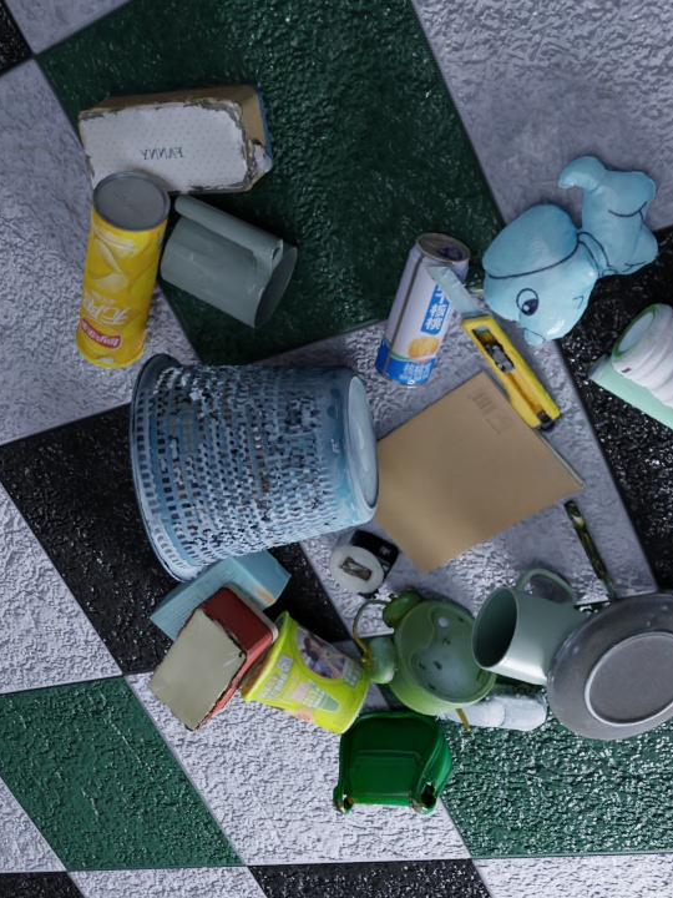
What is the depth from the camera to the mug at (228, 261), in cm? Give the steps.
Opposite edges: (169, 233), (286, 289)
True size across the line of sight ≈ 11.8 cm
Size in pixels = √((286 − 169)² + (289 − 233)²) = 130 px
Focal length ≈ 1140 px
Distance from the camera = focal length × true size / size in pixels = 1140 × 11.8 / 130 = 103.5 cm
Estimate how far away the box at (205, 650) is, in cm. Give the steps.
Opposite edges: (249, 604), (170, 712)
True size across the line of sight ≈ 14.9 cm
Size in pixels = √((249 − 170)² + (712 − 604)²) = 134 px
Distance from the camera = focal length × true size / size in pixels = 1140 × 14.9 / 134 = 126.8 cm
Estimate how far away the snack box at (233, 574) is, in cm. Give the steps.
Opposite edges: (149, 618), (290, 573)
True size across the line of sight ≈ 17.1 cm
Size in pixels = √((290 − 149)² + (618 − 573)²) = 148 px
Distance from the camera = focal length × true size / size in pixels = 1140 × 17.1 / 148 = 131.7 cm
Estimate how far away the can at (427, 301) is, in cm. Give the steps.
Opposite edges: (447, 234), (398, 382)
True size across the line of sight ≈ 14.0 cm
Size in pixels = √((447 − 398)² + (382 − 234)²) = 156 px
Distance from the camera = focal length × true size / size in pixels = 1140 × 14.0 / 156 = 102.3 cm
